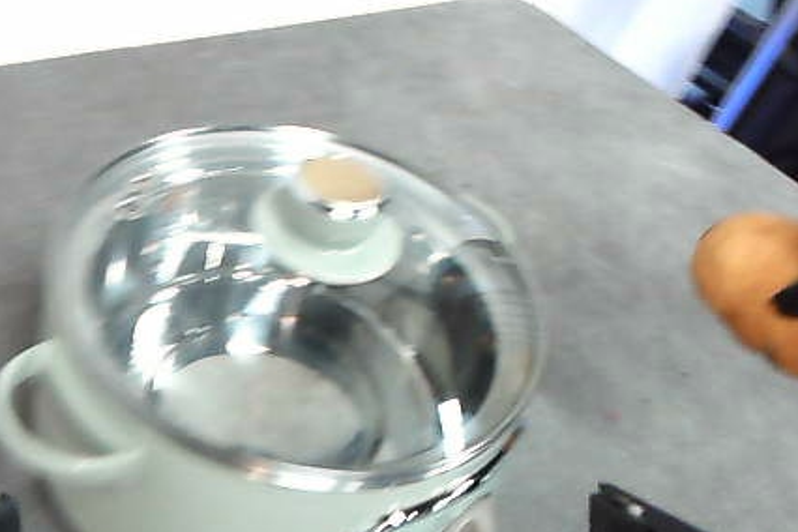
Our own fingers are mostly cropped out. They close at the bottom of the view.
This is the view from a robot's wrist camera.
Compared with the jaws, is the pot near [257, 458] on the left or the right?
Left

From the fingertips, how far forward (along the gripper axis) is the pot near [257, 458]?
18.3 centimetres

